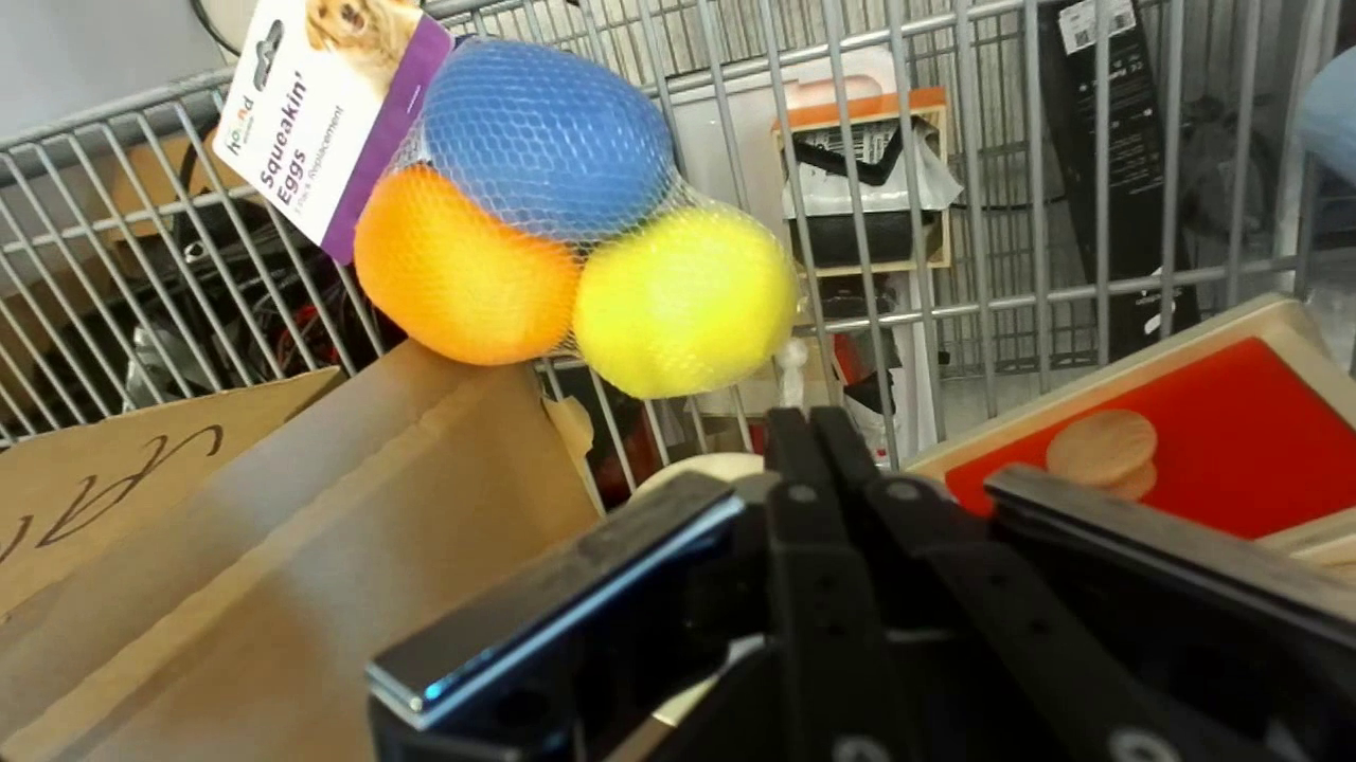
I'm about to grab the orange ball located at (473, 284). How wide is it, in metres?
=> 0.082 m.
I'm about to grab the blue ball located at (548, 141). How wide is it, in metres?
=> 0.057 m.
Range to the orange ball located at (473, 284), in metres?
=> 0.265 m.
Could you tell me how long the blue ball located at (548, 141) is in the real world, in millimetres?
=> 81 mm.
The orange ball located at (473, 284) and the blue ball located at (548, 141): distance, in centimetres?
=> 5.9 cm.
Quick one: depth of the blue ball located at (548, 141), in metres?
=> 0.234 m.
